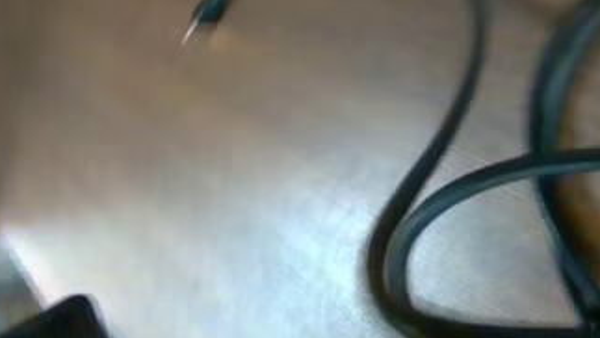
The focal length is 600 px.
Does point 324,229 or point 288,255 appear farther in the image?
point 288,255

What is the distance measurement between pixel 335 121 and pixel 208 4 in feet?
0.430

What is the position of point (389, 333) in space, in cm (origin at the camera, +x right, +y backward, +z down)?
(4.2, -28.5, 7.6)

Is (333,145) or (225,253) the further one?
(225,253)

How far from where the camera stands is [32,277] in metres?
0.749

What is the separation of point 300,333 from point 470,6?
0.204 metres

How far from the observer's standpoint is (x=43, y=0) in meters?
0.610

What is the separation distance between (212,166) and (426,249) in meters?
0.177

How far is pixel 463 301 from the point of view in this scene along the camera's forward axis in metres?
0.247

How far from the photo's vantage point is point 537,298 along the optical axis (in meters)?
0.218

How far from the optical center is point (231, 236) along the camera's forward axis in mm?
388

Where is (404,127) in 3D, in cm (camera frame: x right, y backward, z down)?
(4.6, -26.0, -1.8)

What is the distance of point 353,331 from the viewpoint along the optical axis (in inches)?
12.05

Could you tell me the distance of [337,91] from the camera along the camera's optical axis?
291 millimetres

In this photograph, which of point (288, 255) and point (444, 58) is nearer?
point (444, 58)

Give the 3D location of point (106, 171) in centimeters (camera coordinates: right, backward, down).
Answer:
(-15.8, -53.6, 0.1)

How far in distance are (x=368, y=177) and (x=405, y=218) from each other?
2.8 cm

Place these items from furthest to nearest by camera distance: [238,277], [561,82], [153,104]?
[153,104] > [238,277] > [561,82]

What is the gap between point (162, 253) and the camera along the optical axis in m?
0.469

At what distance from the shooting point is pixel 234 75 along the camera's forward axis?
362 mm

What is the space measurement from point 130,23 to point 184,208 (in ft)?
0.483

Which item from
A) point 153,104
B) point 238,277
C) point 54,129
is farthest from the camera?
point 54,129

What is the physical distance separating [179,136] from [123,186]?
10.9 centimetres
